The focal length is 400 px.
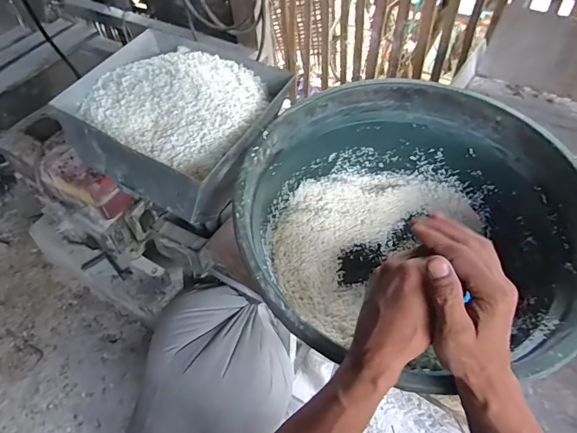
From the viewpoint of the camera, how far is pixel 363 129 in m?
0.662

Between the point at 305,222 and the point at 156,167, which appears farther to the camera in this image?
the point at 305,222

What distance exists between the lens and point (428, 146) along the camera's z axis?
0.676 meters

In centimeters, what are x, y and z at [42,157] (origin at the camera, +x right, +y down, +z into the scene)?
(-71.8, -16.9, 113.1)

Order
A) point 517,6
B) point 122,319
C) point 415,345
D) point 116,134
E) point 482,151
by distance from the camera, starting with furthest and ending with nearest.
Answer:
point 122,319 > point 517,6 > point 482,151 > point 116,134 > point 415,345

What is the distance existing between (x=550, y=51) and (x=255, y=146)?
770 millimetres

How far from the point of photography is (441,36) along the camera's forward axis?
1.127m

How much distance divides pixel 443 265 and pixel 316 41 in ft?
3.816

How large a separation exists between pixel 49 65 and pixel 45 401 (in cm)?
145.2

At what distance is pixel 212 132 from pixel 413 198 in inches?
15.20

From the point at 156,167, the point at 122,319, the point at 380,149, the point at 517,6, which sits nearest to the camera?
the point at 156,167

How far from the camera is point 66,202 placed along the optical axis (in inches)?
47.66

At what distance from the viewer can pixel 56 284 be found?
5.325ft

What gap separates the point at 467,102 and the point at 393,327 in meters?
0.407

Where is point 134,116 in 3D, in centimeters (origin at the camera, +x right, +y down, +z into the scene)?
(-21.1, -13.5, 54.2)

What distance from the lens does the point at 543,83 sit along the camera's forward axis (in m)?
0.974

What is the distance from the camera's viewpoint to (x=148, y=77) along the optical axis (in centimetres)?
55.4

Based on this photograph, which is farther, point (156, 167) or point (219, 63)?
point (219, 63)

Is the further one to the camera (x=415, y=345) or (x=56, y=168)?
(x=56, y=168)

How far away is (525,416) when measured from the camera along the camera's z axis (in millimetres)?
348

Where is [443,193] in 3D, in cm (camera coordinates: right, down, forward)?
(25.8, -3.7, 69.6)

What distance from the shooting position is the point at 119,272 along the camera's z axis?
144.6 centimetres

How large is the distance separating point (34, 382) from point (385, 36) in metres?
1.664
